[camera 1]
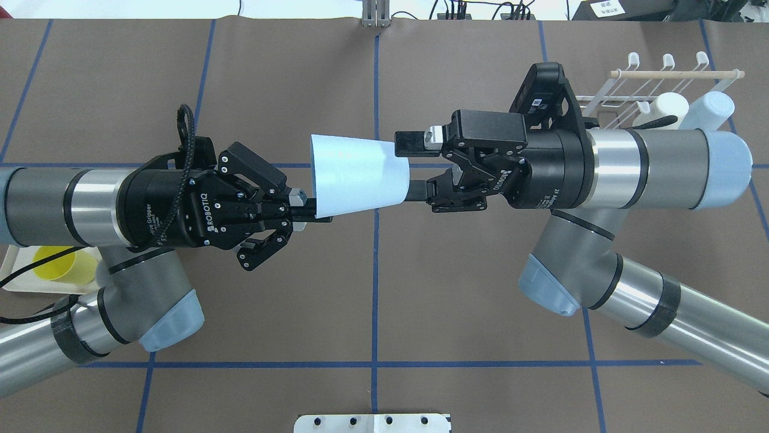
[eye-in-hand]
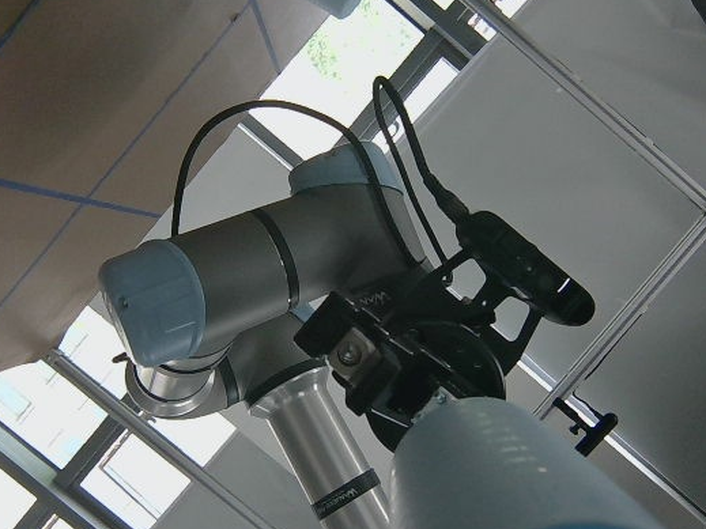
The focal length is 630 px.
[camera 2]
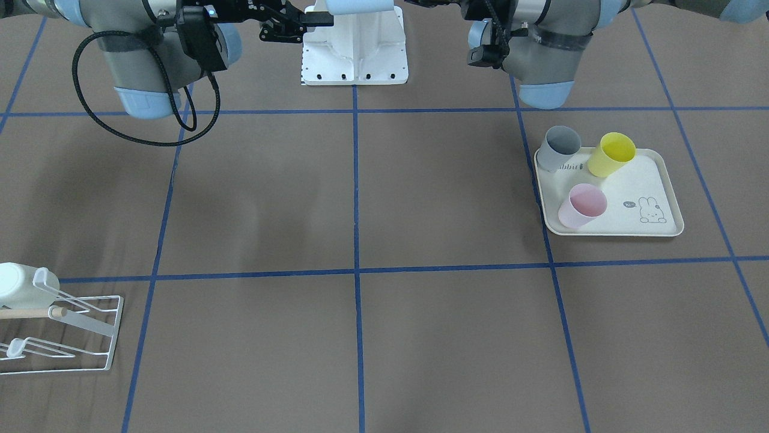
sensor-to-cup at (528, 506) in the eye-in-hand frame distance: 14.6 cm
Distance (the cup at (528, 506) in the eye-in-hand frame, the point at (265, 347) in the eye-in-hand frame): 55.7 cm
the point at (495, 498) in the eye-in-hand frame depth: 15.1 cm
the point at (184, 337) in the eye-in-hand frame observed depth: 42.2 cm
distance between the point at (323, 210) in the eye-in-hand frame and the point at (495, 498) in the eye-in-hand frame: 33.8 cm
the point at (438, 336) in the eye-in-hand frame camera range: 36.2 cm
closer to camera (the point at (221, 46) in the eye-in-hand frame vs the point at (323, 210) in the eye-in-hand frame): The point at (323, 210) in the eye-in-hand frame
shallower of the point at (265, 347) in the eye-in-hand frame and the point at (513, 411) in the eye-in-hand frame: The point at (513, 411) in the eye-in-hand frame
